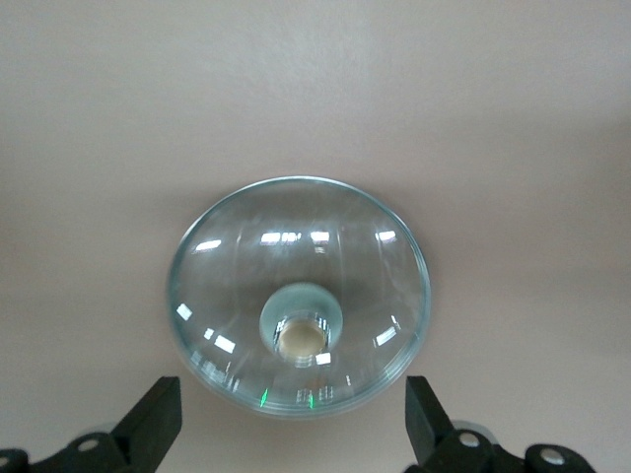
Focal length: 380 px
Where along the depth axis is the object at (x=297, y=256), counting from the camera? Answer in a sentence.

The object at (x=297, y=256) lies at roughly 0.319m from the camera.

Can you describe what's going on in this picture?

A round, clear glass object with a pale round part near its middle sits on a plain, light beige surface. Bright reflections shine across the glass, and dark gripper fingers reach in from the bottom corners.

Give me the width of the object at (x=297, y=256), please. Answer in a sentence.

The physical width of the object at (x=297, y=256) comes out to 0.228m.

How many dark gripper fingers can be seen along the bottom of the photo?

There are two dark gripper fingers in view.

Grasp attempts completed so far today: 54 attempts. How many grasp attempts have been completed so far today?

54 attempts have been completed so far today.

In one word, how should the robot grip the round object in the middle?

Gently

